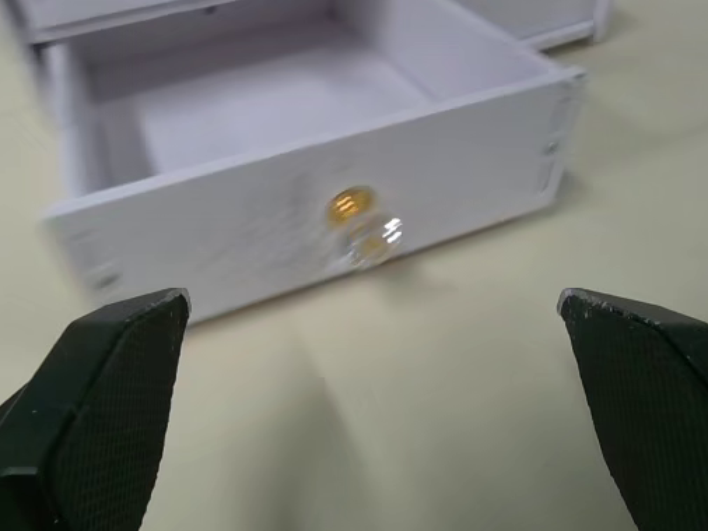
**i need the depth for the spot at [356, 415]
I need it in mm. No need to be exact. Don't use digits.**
One hundred forty-seven millimetres

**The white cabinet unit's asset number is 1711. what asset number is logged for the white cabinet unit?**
Asset number 1711

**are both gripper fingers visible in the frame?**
Yes, one shows at the lower left and the other at the lower right.

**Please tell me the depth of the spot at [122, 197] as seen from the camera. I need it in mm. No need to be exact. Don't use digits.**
One hundred thirty millimetres

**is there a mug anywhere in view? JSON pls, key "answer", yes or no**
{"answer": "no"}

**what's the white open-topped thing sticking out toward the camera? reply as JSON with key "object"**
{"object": "drawer"}

